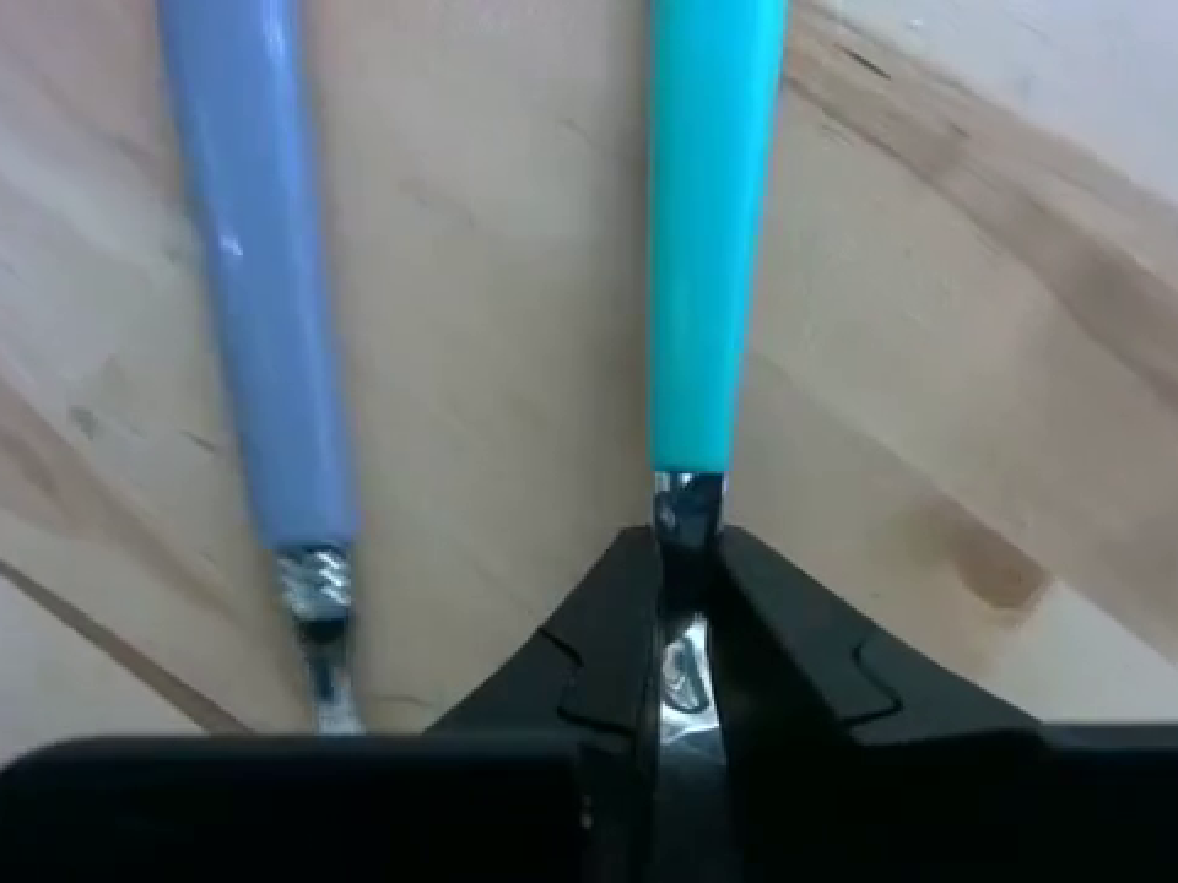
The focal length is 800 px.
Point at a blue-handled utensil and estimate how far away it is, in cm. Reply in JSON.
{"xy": [229, 38], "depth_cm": 10.6}
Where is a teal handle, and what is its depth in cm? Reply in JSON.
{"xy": [720, 170], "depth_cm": 10.4}
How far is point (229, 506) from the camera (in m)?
0.116
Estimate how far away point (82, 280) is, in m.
0.117
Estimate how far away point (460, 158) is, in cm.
11.7
